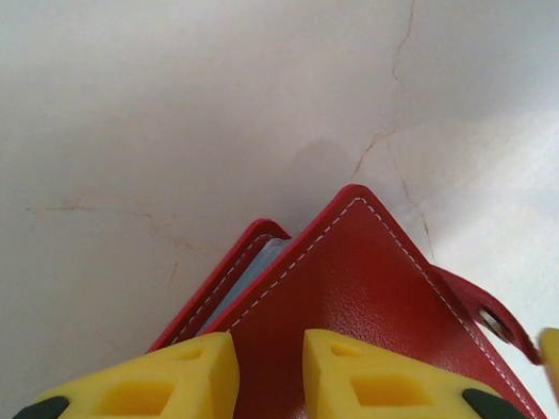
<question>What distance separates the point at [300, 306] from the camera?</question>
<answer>9.7 cm</answer>
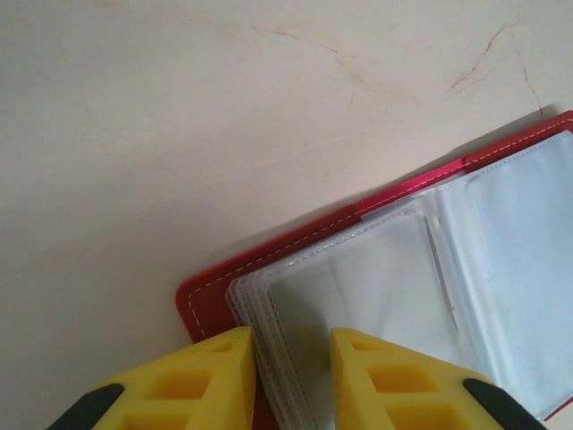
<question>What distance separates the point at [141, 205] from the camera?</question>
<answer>8.9 cm</answer>
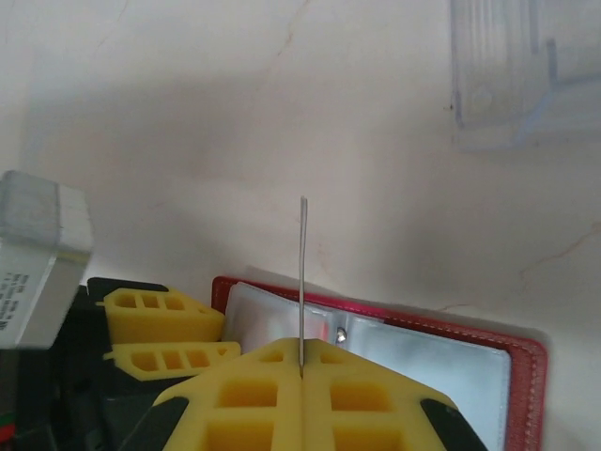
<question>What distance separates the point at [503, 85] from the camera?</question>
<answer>14.2 cm</answer>
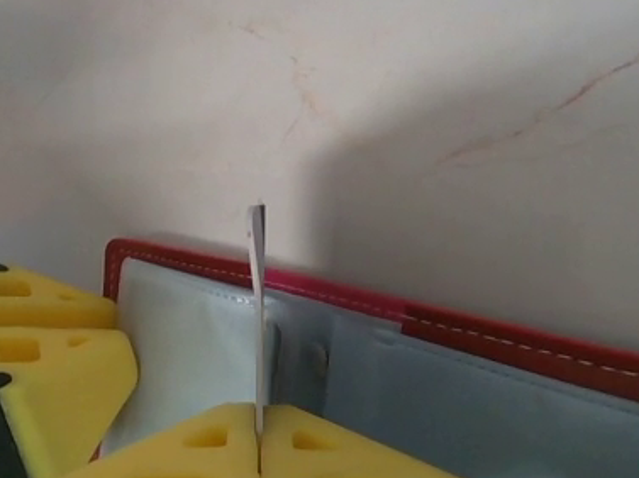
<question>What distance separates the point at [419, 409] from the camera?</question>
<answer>12.2 cm</answer>
